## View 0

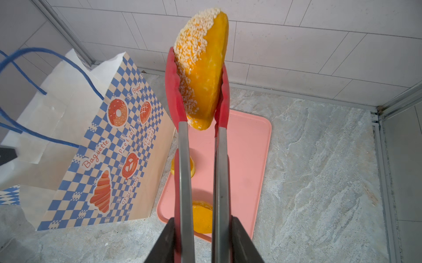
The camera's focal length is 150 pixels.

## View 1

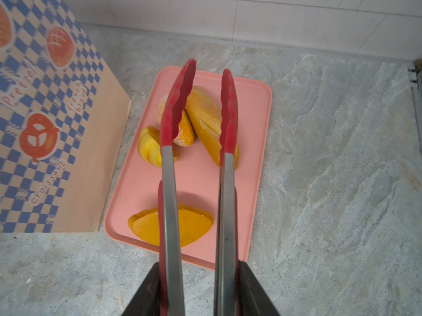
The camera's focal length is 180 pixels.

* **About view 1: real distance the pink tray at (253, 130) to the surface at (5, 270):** 0.538m
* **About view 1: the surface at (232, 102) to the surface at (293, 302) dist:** 0.331m
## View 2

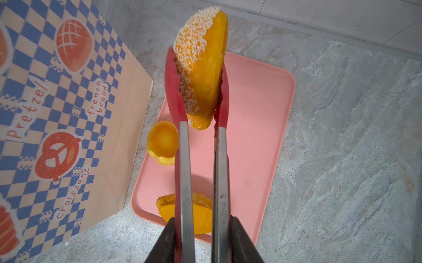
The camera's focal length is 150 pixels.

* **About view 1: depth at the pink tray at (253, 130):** 0.393m
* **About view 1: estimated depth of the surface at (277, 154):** 0.379m
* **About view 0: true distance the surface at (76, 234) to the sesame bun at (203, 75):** 0.573m
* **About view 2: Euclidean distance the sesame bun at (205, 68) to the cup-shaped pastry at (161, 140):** 0.197m
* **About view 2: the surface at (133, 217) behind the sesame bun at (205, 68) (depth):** 0.211m
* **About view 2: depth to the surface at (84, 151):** 0.196m
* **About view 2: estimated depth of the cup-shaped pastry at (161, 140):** 0.278m
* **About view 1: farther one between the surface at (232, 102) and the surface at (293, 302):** the surface at (293, 302)
